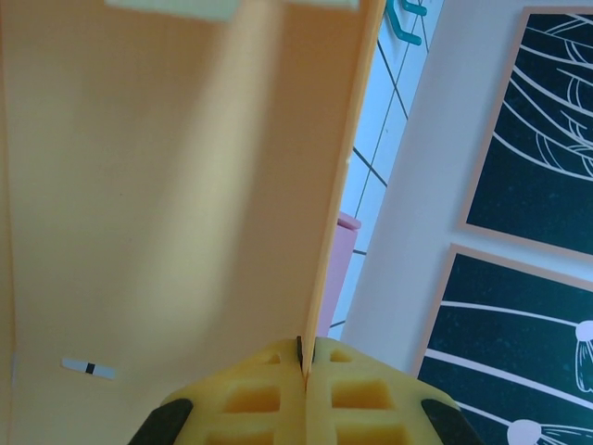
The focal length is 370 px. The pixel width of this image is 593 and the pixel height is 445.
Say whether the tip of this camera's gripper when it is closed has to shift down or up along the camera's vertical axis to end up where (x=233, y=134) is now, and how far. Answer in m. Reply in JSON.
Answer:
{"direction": "up", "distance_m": 0.064}

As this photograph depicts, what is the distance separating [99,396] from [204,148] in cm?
10.5

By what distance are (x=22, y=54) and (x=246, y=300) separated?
10.7cm

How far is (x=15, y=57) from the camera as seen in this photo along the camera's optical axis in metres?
0.115

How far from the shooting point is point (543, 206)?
1.543 feet

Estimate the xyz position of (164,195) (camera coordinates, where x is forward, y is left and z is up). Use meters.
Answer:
(0.125, 0.045, 0.011)

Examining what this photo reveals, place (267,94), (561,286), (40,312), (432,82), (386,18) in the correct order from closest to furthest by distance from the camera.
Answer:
(267,94)
(40,312)
(386,18)
(561,286)
(432,82)

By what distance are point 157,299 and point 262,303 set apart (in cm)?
3.9

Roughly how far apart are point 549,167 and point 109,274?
0.533m

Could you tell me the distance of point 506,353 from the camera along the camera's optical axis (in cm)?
46.7

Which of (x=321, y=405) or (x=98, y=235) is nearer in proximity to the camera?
(x=321, y=405)

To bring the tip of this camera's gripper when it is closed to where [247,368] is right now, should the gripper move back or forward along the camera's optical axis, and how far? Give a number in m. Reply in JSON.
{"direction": "back", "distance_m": 0.019}

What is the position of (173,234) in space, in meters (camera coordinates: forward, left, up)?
(0.127, 0.043, -0.003)

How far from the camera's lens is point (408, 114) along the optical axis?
20.17 inches

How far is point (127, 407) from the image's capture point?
14.0cm

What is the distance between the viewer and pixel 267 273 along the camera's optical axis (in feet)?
0.407

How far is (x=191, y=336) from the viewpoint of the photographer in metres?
0.132

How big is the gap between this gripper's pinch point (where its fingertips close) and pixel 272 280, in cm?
3.6

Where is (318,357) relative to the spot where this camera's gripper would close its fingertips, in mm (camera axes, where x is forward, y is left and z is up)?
(-14, -3, 6)

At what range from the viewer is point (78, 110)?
0.122 meters

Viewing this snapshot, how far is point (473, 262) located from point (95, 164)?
1.602 feet

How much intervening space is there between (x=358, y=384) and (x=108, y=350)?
0.108m

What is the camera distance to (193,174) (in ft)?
0.404

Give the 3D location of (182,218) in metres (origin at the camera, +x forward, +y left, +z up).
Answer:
(0.126, 0.039, 0.003)

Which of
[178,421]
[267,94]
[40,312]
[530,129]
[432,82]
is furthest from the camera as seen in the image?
[432,82]

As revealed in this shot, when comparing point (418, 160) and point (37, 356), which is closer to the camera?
point (37, 356)
